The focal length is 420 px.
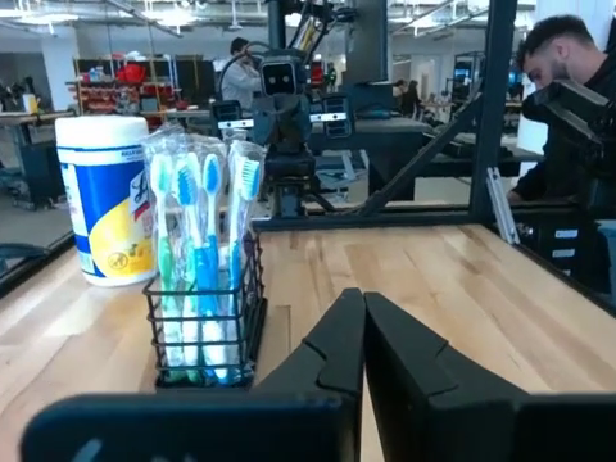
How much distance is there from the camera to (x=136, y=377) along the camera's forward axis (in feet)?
1.263

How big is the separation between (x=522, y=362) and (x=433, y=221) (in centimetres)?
42.0

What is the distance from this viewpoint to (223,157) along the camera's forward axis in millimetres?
335

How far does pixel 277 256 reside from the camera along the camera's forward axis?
25.60 inches

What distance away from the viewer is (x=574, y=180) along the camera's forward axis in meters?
0.794

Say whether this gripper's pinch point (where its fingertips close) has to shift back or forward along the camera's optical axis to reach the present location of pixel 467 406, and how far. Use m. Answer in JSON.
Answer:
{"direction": "back", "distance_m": 0.063}

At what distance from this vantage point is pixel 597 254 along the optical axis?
77.8 centimetres

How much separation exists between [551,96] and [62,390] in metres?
0.892

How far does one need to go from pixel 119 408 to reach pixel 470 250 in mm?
665

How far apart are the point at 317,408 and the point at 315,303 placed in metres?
0.474

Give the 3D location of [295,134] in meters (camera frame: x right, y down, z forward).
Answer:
(-0.016, -0.130, 0.563)

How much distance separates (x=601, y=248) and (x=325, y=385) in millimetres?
912

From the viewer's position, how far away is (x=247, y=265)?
38.0 cm

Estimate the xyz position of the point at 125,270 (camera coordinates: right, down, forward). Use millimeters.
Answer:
(-241, 52, 557)

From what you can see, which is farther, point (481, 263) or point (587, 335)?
point (481, 263)

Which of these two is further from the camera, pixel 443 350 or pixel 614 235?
pixel 614 235

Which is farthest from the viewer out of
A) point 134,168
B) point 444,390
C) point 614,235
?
point 614,235

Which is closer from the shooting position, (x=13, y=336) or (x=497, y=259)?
(x=13, y=336)

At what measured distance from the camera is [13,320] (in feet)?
1.597

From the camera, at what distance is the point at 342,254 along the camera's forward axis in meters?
0.648

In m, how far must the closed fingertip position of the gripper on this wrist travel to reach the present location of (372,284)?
0.447

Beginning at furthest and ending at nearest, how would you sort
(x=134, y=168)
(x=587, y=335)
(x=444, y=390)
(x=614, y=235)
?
(x=614, y=235) → (x=134, y=168) → (x=587, y=335) → (x=444, y=390)

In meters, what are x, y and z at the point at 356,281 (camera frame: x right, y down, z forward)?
(0.065, 0.068, 0.557)

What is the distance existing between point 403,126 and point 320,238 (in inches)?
22.36

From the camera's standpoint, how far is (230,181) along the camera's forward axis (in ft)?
1.075

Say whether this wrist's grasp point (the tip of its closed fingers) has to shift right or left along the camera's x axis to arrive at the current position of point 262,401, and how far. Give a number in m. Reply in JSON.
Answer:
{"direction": "left", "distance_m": 0.018}

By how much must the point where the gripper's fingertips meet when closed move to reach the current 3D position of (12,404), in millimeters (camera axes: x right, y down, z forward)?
(-265, 127, 249)
